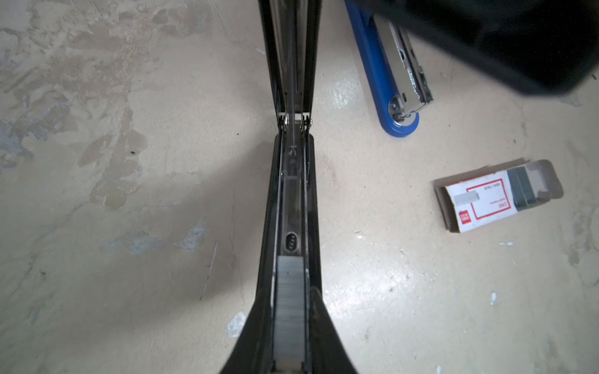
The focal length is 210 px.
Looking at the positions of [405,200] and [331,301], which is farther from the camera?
[405,200]

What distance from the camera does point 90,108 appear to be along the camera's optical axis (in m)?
0.164

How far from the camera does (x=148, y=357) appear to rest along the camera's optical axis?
145mm

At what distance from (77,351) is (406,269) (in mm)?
249

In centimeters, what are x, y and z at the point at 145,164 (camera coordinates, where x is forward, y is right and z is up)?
(16.4, -11.0, 1.2)

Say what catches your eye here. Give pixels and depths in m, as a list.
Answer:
- table (129, 259): 0.153 m
- blue stapler (382, 97): 0.194 m
- box (483, 204): 0.188 m

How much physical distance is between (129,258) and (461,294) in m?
0.275

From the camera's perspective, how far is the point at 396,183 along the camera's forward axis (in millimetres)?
192

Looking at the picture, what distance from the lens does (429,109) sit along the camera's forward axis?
21.0cm

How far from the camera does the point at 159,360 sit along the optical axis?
0.146 m

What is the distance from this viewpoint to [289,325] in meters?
0.071

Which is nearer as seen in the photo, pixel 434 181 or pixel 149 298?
pixel 149 298

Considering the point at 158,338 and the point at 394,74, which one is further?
the point at 394,74

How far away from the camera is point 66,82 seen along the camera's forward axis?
0.164m

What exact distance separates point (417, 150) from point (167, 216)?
227 millimetres

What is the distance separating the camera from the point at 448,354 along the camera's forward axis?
0.577 ft

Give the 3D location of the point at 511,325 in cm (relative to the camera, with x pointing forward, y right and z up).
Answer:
(18.8, 20.1, -12.2)

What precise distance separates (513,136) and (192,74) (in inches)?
12.73
